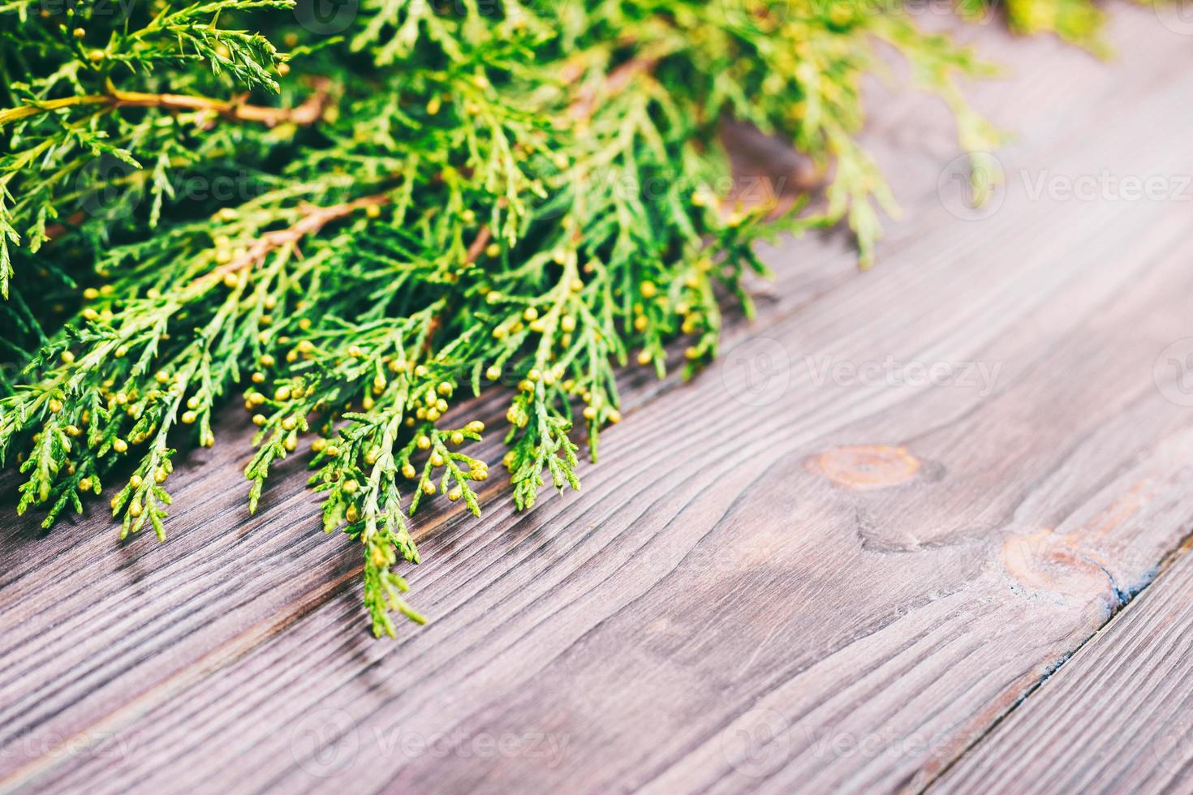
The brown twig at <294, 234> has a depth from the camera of 0.23 meters.
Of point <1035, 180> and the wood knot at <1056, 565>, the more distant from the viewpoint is point <1035, 180>.
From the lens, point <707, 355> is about 0.25 meters away.
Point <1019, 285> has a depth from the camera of 0.28 meters.
